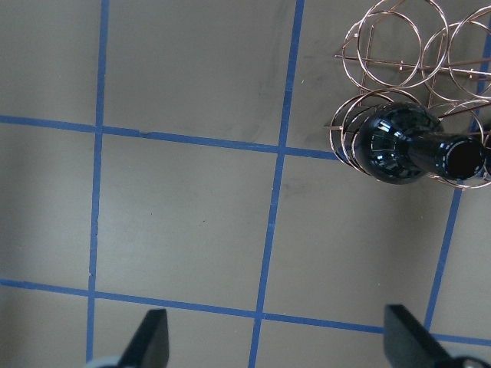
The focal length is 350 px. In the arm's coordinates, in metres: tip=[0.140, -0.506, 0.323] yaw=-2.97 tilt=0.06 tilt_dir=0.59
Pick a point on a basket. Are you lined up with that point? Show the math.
Basket: at (390, 45)
Where the gripper would land: (269, 199)
Error right in the picture ≈ 0.153 m
Error up in the picture ≈ 0.194 m
Picture right, in the arm's axes = (cos(yaw), sin(yaw)) = (cos(-2.97), sin(-2.97)) = (-0.985, -0.171)
Picture up, in the arm's axes = (-sin(yaw), cos(yaw)) = (0.171, -0.985)
Move = error right × picture right + error up × picture up = 0.153 × (-0.985, -0.171) + 0.194 × (0.171, -0.985) = (-0.118, -0.217) m
Target = tip + move = (0.140, -0.506) + (-0.118, -0.217) = (0.022, -0.723) m
Length of the move = √((-0.118)² + (-0.217)²) = 0.247 m
Lined up (within 0.02 m)? 0.247 ≥ 0.02, so no
